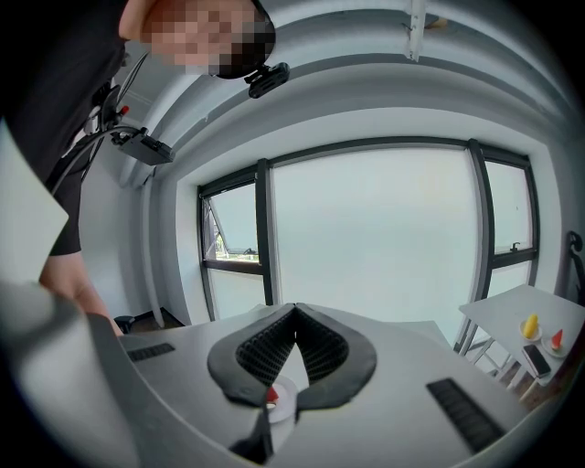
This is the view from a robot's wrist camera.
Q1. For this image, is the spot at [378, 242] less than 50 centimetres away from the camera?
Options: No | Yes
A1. No

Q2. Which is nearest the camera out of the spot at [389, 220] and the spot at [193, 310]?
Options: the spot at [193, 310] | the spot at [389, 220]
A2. the spot at [389, 220]

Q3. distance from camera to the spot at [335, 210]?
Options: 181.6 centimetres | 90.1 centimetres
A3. 90.1 centimetres

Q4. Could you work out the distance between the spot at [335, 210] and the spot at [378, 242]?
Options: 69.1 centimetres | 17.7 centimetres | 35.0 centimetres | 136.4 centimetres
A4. 35.0 centimetres

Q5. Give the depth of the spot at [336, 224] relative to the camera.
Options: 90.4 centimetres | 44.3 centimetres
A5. 90.4 centimetres

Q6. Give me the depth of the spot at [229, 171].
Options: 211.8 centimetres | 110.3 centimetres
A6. 110.3 centimetres

